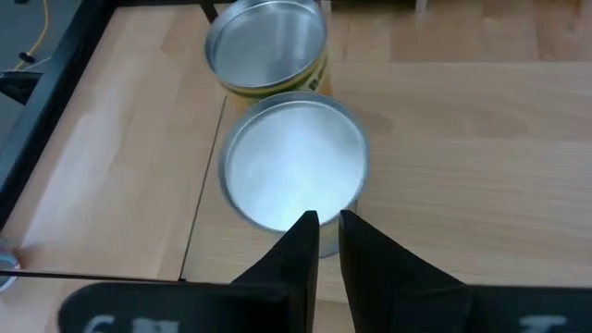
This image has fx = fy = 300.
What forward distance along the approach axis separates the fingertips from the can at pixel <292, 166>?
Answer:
2.4 cm
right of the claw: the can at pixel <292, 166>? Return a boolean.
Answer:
False
